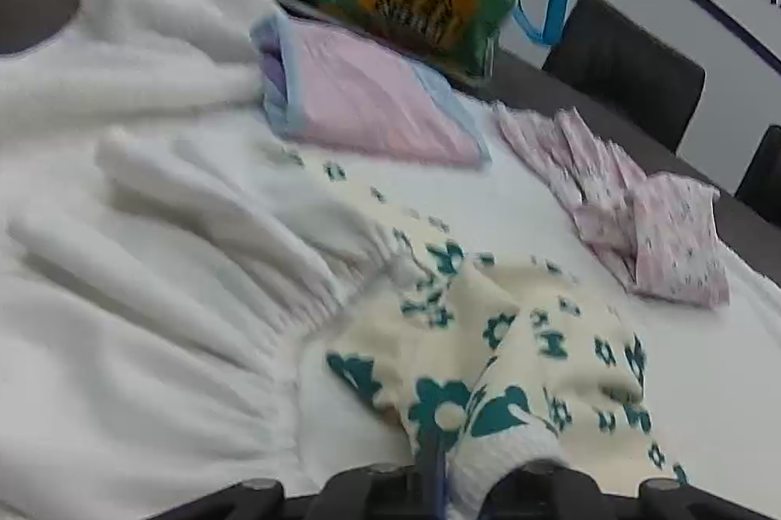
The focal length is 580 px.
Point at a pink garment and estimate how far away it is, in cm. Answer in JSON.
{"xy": [651, 230], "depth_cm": 43.0}
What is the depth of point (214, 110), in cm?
30.9
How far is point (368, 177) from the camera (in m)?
0.34
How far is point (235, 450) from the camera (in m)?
0.17
